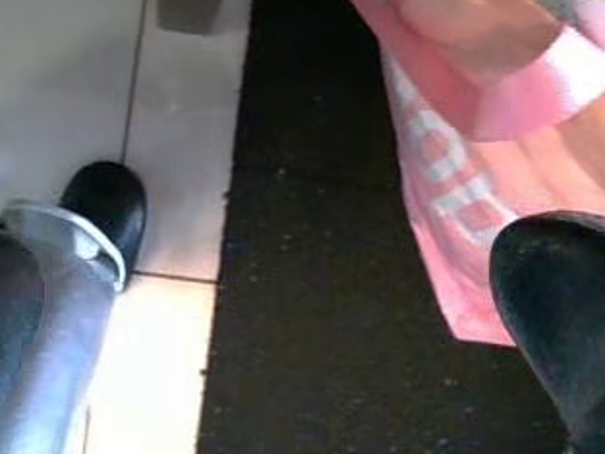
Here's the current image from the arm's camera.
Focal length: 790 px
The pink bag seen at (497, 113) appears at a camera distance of 11.2 in.
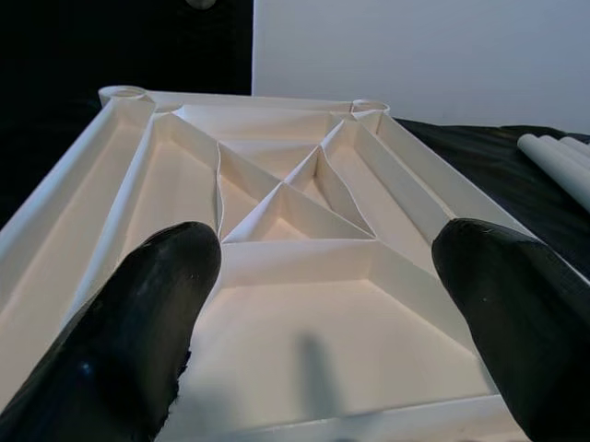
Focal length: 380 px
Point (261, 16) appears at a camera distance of 23.3 in.
